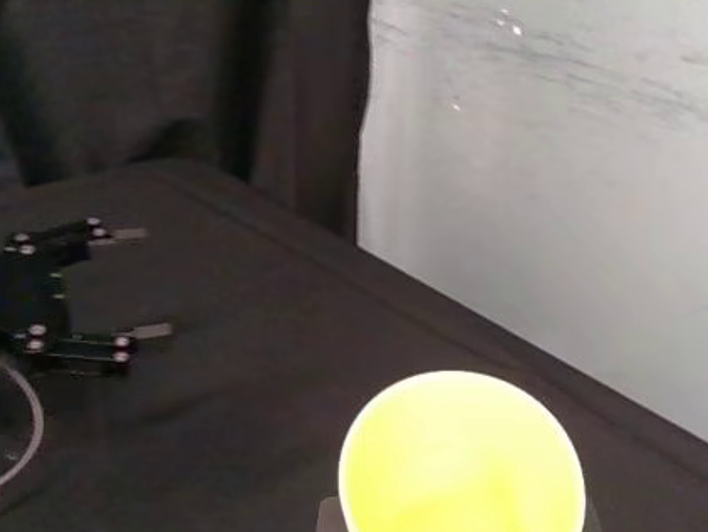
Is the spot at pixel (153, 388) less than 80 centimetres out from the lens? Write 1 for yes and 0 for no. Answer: 1
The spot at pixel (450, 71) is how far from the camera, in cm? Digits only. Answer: 86.9
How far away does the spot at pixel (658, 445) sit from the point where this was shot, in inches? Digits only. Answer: 17.2
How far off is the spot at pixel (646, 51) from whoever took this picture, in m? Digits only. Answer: 0.654
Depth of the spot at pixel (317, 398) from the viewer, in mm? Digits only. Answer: 486
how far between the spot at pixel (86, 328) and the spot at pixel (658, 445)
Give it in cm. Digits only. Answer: 45.6
